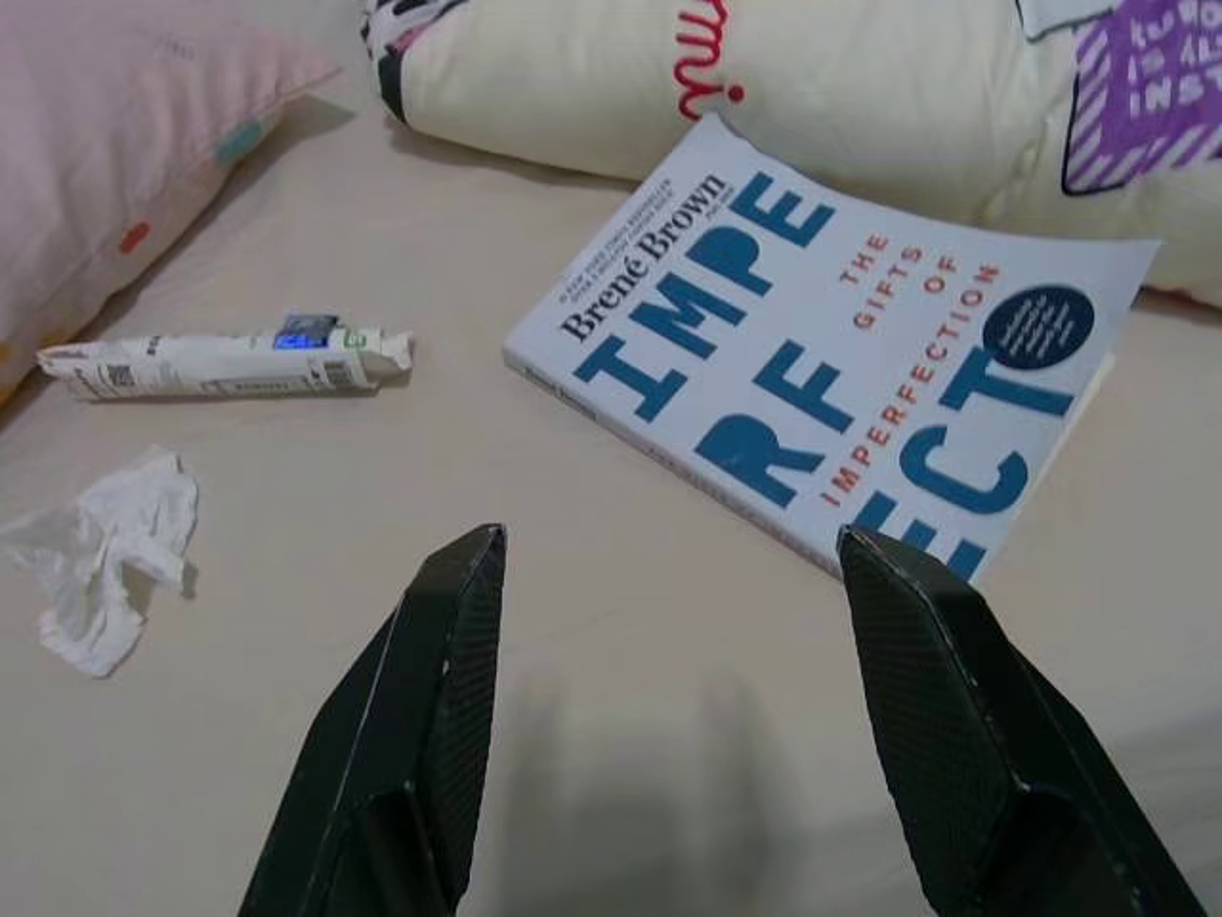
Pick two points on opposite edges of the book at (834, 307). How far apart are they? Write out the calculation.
Real span ≈ 19.6 cm
Edge pixels: (640, 186), (1059, 448)
Span in pixels = √((1059 - 640)² + (448 - 186)²) = 494 px
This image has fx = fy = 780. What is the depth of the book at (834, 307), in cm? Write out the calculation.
Distance = focal length × real span / span in pixels = 780 × 19.6 / 494 = 30.9 cm
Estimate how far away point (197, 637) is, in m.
0.259
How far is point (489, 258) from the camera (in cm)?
36.2
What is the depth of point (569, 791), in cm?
22.7
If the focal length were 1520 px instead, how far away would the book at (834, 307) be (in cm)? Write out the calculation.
Distance = focal length × real span / span in pixels = 1520 × 19.6 / 494 = 60.3 cm
